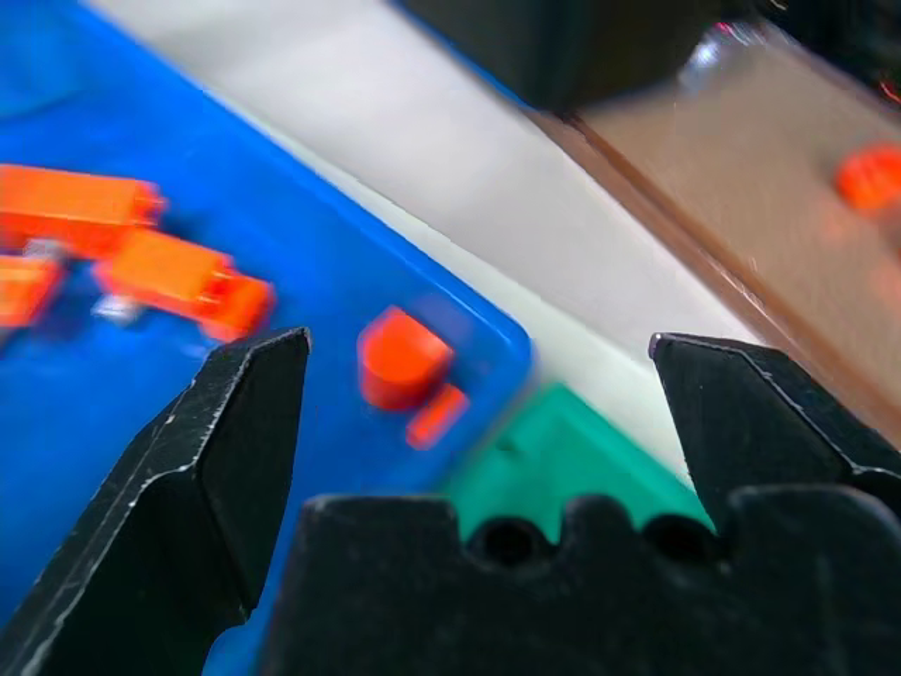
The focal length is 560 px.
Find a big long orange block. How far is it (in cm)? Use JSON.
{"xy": [86, 211], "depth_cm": 22.7}
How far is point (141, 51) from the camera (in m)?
0.242
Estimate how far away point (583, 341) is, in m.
0.255
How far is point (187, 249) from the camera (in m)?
0.224
